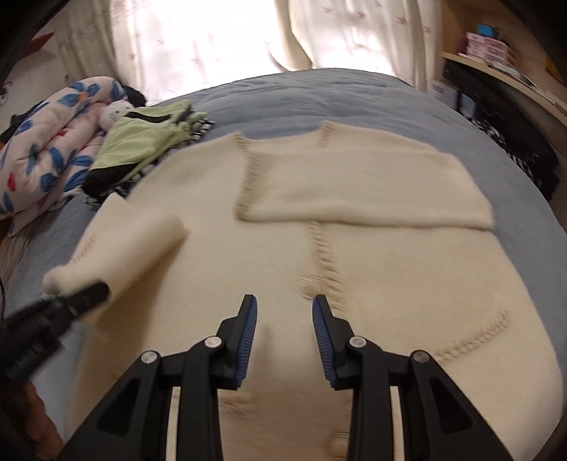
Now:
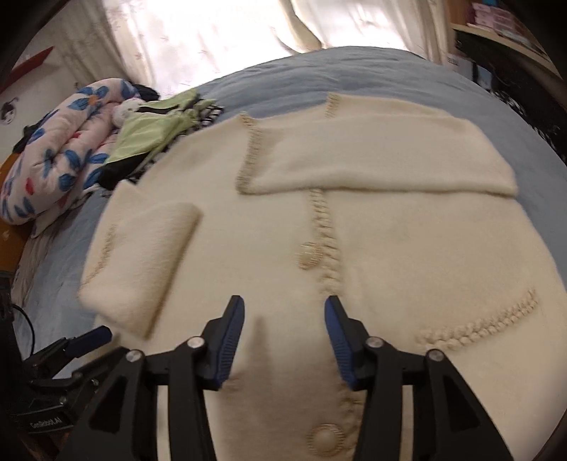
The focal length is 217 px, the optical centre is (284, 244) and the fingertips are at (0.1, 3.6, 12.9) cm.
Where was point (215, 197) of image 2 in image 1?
[213, 221]
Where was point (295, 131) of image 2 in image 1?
[292, 159]
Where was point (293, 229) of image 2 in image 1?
[295, 261]
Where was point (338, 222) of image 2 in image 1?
[337, 256]
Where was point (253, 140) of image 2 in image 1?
[250, 165]
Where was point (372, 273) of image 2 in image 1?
[369, 303]
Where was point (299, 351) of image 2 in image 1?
[303, 369]
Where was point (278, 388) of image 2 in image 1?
[281, 400]
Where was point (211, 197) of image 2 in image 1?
[208, 221]
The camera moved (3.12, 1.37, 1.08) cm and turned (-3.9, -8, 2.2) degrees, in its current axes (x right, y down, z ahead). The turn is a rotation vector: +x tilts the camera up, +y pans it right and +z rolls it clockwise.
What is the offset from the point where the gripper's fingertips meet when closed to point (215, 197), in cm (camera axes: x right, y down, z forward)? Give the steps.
In image 1: (213, 221)
Lens distortion: small
Without the rotation = (213, 221) rotated by (3.9, 8, -2.2) degrees = (244, 209)
Shift in x = 244 - 215 = 29 px
Pixels from centre = 244 - 284 = -40 px
Depth = (focal length * move right - pixels from centre * move ahead) / shift = (217 * 3.12 - (-40) * 1.08) / 29 = (677.04 - (-43.2)) / 29 = 720.24 / 29 = 24.8 cm
Right of the camera ≈ -8.3 cm
Down from the camera ≈ -5.7 cm
Offset = (right, down, depth) - fingertips = (-8.3, -5.7, 24.8) - (0.1, 3.6, 12.9) = (-8.4, -9.3, 11.9) cm
Between the fingers? no
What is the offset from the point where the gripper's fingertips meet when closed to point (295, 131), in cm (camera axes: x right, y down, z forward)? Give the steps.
In image 1: (292, 159)
Lens distortion: too large to triangulate
Depth ≈ 29.0 cm
Right of the camera ≈ 1.6 cm
Down from the camera ≈ -16.7 cm
Offset = (right, down, depth) - fingertips = (1.6, -16.7, 29.0) - (0.1, 3.6, 12.9) = (1.5, -20.3, 16.1) cm
Between the fingers? no
